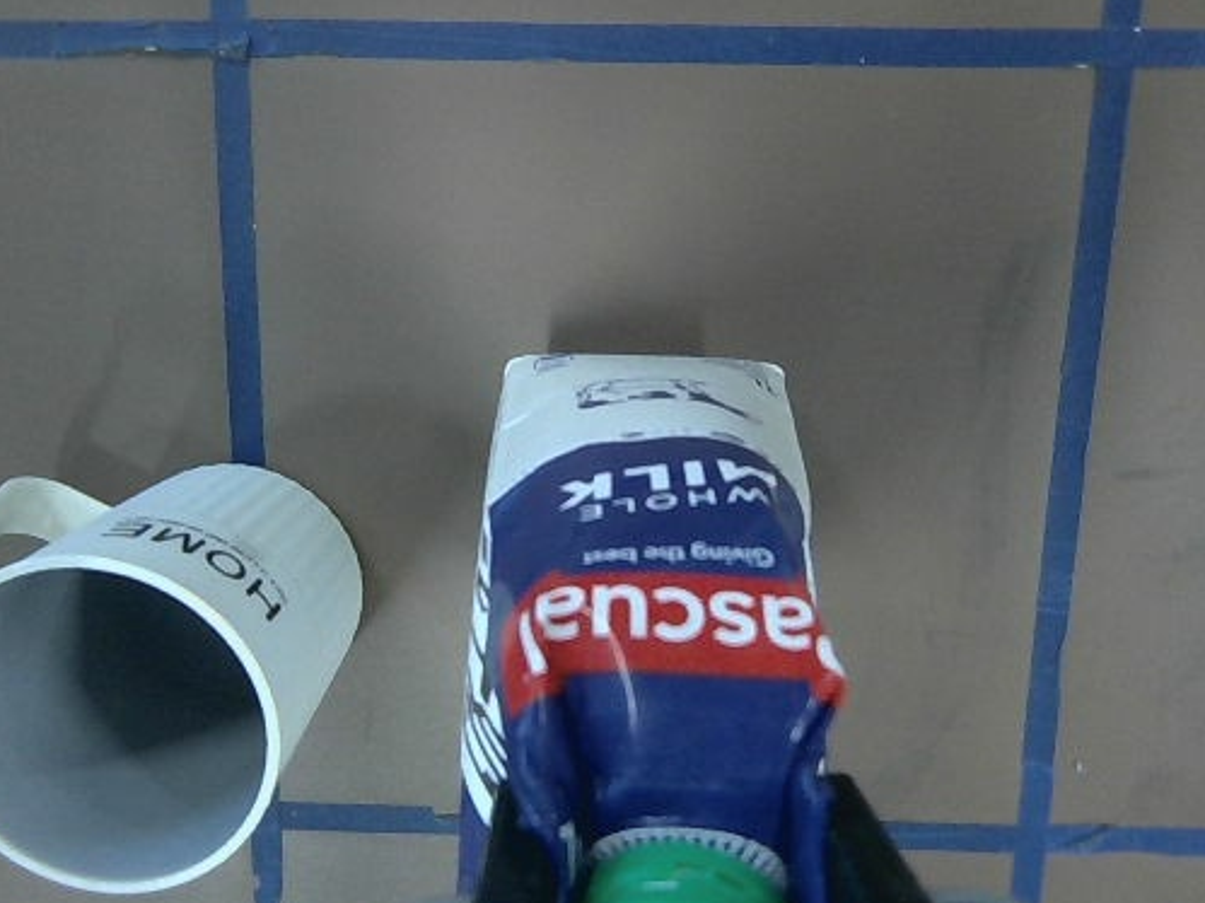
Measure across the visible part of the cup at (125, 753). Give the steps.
True size ≈ 9.0 cm
Endpoints: (110, 509), (135, 892)
Size in the image = √((135 - 110)² + (892 - 509)²) = 384 px
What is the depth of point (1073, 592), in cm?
33.5
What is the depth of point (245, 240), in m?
0.32
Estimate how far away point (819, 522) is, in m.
0.33
